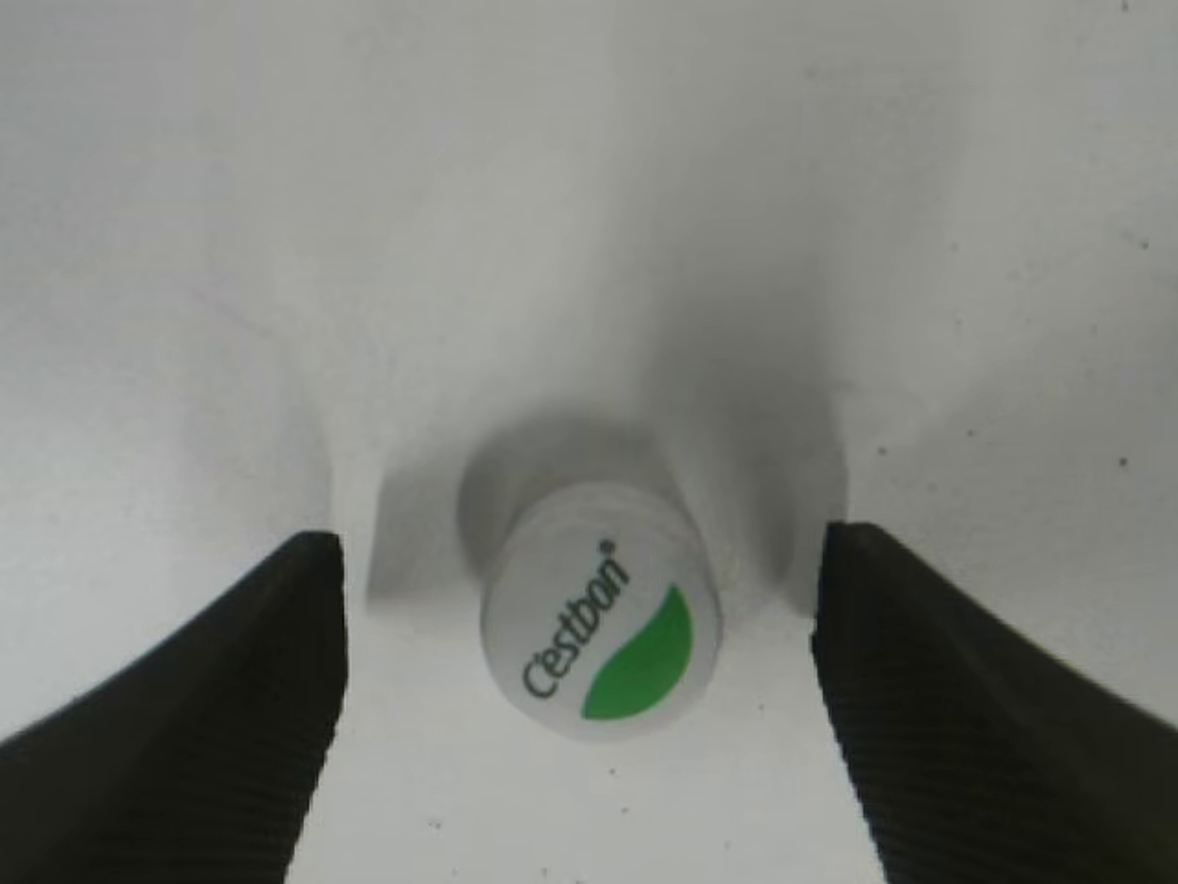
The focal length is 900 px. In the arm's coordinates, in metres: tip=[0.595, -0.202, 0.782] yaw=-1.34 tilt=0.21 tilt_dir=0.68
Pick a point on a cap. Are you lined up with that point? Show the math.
Cap: at (600, 625)
Spot straight below the gripper: (584, 598)
Error right in the image ≈ 0.003 m
Error up in the image ≈ 0.003 m
Image right, in the arm's axes = (cos(yaw), sin(yaw)) = (cos(-1.34), sin(-1.34)) = (0.229, -0.973)
Image up, in the arm's axes = (-sin(yaw), cos(yaw)) = (0.973, 0.229)
Move = error right × image right + error up × image up = 0.003 × (0.229, -0.973) + 0.003 × (0.973, 0.229) = (0.004, -0.002) m
Target = tip + move = (0.595, -0.202) + (0.004, -0.002) = (0.599, -0.204) m
Distance to move = √(0.004² + (-0.002)²) = 0.004 m
Lined up (within 0.02 m)? 0.004 < 0.02, so yes
